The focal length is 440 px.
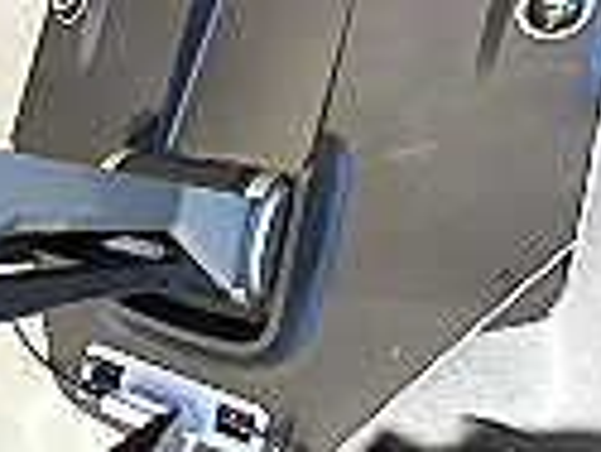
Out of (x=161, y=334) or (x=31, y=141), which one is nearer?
(x=161, y=334)

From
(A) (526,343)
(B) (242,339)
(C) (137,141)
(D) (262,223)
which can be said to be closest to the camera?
(D) (262,223)

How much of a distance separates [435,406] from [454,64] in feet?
1.62

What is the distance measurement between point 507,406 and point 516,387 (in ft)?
0.10

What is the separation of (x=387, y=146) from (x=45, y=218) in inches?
11.81

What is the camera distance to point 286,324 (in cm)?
39.2

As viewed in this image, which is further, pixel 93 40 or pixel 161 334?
pixel 93 40

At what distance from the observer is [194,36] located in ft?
1.68

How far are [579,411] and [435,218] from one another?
0.43 m

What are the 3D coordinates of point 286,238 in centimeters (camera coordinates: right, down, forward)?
(-1.3, 1.1, 38.1)

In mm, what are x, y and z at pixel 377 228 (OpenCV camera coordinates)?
(68, 2, 396)

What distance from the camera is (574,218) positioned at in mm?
364

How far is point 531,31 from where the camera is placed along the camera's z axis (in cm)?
38.6

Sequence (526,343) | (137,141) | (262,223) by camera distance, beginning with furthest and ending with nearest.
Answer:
(526,343) > (137,141) > (262,223)

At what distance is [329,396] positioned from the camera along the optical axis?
38.6 centimetres

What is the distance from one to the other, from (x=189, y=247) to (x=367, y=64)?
25.3cm

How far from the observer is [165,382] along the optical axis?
0.44 meters

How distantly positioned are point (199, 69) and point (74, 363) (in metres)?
0.38

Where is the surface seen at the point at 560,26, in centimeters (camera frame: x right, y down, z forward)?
(21.4, -16.6, 37.9)

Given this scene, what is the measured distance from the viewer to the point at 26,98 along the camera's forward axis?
54.5 cm

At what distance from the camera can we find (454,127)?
1.303 ft

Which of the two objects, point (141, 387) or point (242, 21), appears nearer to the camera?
point (141, 387)

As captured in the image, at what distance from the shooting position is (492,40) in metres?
0.40
